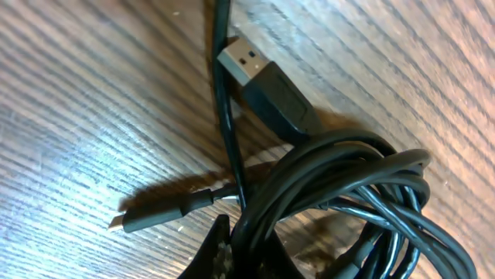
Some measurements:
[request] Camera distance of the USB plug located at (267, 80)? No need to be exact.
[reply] Approximately 8 cm
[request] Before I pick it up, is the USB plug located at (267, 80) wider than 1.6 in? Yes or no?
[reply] No
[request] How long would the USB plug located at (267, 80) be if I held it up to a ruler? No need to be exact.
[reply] Approximately 4 cm
